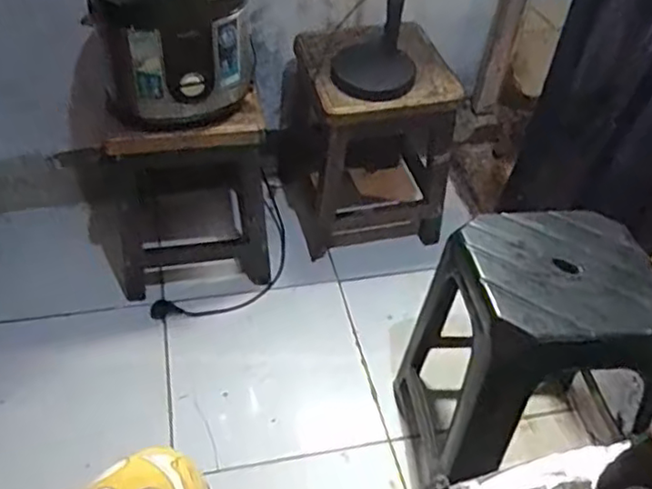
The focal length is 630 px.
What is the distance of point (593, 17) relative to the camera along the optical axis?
1218mm

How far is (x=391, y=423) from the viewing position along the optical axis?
1.256 meters

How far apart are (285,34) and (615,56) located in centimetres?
72.7

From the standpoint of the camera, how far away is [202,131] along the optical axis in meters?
1.144

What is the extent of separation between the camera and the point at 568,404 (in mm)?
1293

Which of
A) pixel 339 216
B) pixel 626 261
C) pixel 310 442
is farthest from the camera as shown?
pixel 339 216

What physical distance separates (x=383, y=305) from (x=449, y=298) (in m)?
0.326

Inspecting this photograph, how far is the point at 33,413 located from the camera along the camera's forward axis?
1220 mm

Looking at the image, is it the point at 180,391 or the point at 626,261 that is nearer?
the point at 626,261

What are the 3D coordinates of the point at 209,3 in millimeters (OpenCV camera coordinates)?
(-185, -384, 981)

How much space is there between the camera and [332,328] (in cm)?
141.8

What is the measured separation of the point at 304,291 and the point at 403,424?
0.385m

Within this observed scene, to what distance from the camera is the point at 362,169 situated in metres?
1.713

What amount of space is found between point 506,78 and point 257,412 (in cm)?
105.9

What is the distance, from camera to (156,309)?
1.424 metres

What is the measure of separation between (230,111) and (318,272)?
0.524m

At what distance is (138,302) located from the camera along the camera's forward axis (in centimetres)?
144.2

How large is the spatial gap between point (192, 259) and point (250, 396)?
340 mm

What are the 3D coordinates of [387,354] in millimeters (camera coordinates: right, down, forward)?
(132, 238, 1384)

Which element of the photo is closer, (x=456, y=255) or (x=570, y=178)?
(x=456, y=255)

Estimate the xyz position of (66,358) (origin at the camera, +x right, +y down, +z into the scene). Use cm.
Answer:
(-55.1, 24.2, 131.8)

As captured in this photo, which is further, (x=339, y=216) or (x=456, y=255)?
(x=339, y=216)

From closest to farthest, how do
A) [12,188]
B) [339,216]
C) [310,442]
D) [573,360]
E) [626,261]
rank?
[573,360]
[626,261]
[310,442]
[339,216]
[12,188]
